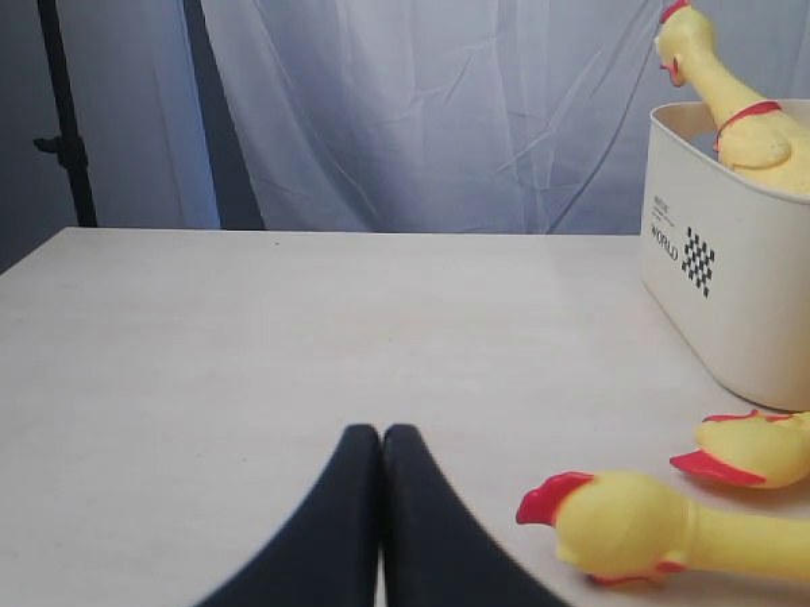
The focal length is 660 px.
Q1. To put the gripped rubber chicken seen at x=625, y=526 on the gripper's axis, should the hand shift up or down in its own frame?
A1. Down.

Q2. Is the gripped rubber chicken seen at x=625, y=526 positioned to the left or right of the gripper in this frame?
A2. Right.

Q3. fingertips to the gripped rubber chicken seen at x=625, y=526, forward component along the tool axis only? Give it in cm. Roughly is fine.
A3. Approx. 14 cm.

